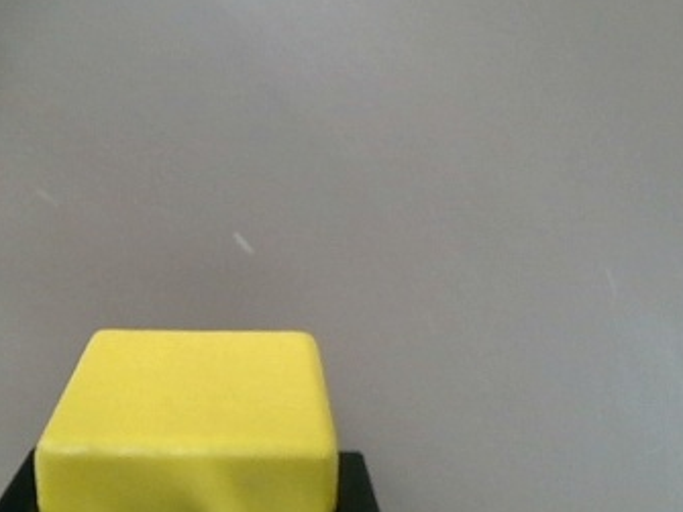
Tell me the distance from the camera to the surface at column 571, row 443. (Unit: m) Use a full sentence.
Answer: Seen from the camera, the surface at column 571, row 443 lies at a depth of 0.442 m.
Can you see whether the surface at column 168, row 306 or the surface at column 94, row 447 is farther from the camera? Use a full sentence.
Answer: Of the surface at column 168, row 306 and the surface at column 94, row 447, the more distant from the viewpoint is the surface at column 168, row 306.
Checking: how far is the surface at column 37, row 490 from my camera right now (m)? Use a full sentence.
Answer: From the look of it, the surface at column 37, row 490 is 0.130 m from the camera.
